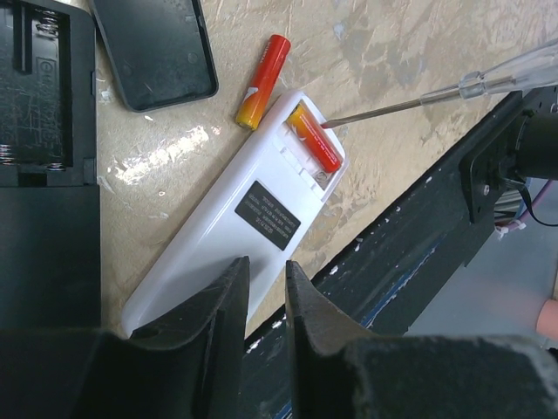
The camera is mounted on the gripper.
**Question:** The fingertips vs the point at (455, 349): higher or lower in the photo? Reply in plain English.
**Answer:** The fingertips are higher in the photo.

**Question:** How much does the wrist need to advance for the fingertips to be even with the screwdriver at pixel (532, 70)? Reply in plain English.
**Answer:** Close to 2.3 cm.

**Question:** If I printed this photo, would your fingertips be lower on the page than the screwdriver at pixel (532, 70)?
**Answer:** Yes.

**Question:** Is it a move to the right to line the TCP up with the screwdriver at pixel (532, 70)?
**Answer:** Yes.

